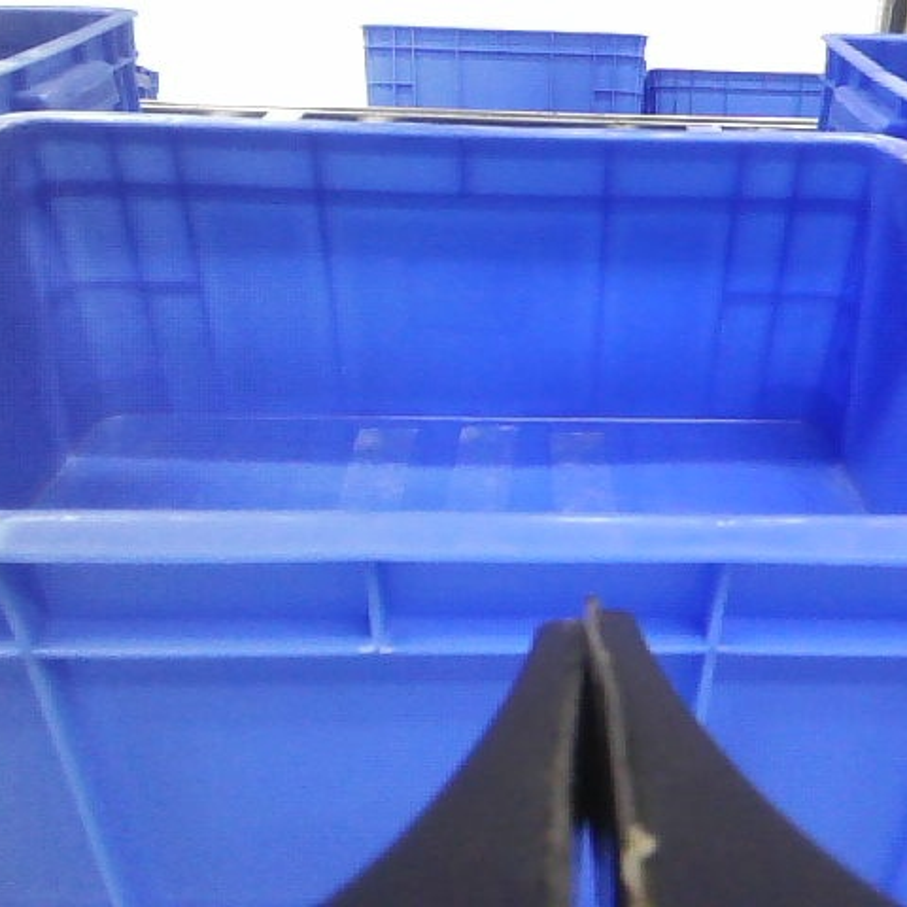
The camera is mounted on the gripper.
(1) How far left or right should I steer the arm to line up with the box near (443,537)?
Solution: 0.027 m left
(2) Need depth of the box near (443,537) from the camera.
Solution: 0.175 m
